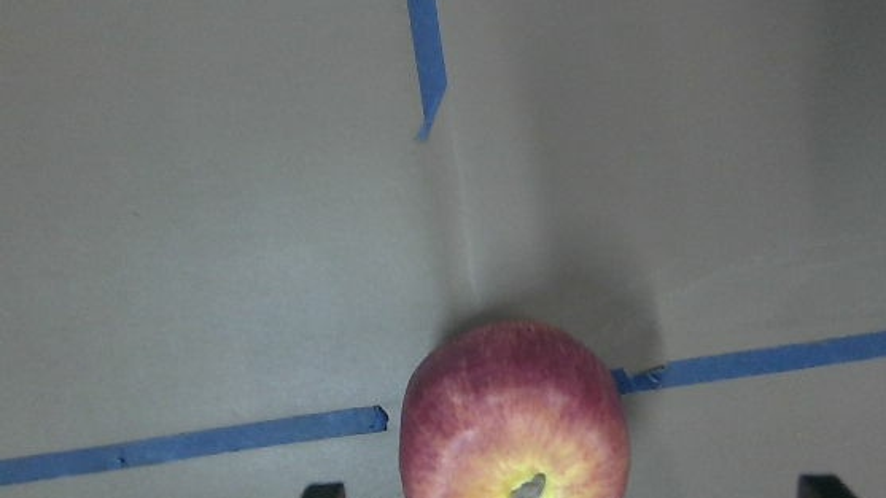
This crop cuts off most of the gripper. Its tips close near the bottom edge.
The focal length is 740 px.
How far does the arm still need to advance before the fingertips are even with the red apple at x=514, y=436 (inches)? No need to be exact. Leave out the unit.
2
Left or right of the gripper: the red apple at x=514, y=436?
left
